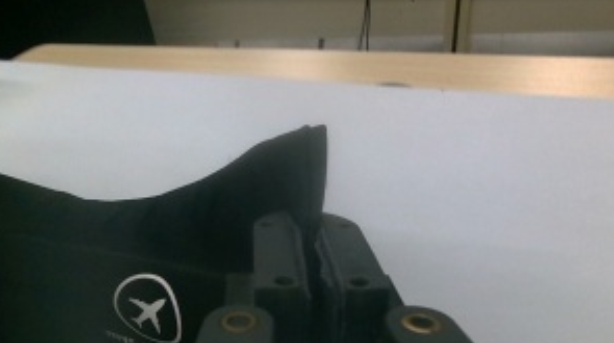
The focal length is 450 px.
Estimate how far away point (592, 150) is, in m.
0.239
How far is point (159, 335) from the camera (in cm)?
14.3
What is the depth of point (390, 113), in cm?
29.9
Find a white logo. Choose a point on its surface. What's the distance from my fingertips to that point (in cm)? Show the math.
Where the fingertips would meet: at (297, 256), depth ≈ 11.2 cm
White logo: at (150, 319), depth ≈ 14.3 cm
Forward = object depth − fingertip depth = 14.3 − 11.2 = 3.1 cm
Right of the fingertips ≈ -4.4 cm
Down from the fingertips ≈ 2.2 cm
Total distance = √(forward² + right² + down²) = √(3.1² + (-4.4)² + 2.2²) = 5.8 cm
